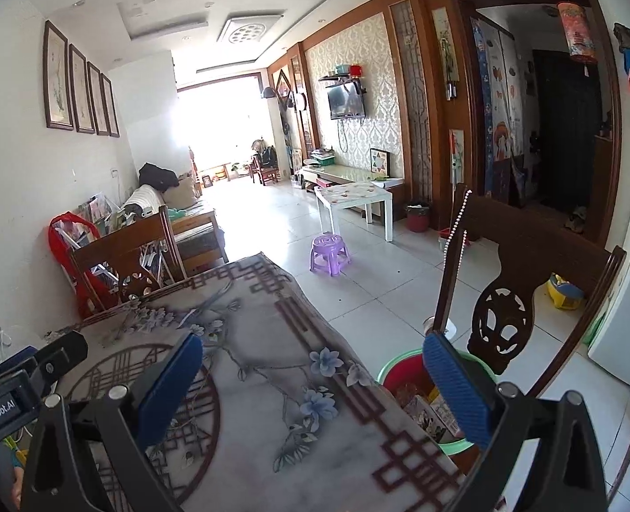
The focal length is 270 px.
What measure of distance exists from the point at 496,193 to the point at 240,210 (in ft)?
10.65

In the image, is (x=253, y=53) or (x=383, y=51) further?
(x=253, y=53)

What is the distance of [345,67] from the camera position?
2.54m

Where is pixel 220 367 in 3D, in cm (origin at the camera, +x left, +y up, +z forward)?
(17.6, -20.7, 45.7)

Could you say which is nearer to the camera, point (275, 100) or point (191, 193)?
point (191, 193)

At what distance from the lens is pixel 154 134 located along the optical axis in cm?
293.4

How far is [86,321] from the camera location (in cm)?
62.3

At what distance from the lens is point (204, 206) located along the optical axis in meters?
2.98

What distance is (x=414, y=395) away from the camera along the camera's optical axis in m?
0.51

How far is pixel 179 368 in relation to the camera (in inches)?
3.51

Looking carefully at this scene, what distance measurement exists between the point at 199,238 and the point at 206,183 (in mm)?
3593

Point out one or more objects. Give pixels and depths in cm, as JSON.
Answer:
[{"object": "bench", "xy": [271, 377], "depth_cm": 42.7}, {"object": "stool", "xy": [330, 254], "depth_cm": 200.5}, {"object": "chair", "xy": [514, 298], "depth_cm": 46.1}, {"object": "bin", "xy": [408, 390], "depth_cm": 52.1}]

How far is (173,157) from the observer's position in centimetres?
318.2

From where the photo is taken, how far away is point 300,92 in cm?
373.4

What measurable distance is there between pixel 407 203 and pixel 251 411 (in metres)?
2.45

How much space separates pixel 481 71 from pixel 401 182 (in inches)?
55.18

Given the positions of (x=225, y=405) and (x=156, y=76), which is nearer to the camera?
(x=225, y=405)

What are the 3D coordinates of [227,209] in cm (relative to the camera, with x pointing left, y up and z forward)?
(131.2, 68.8, 388.1)
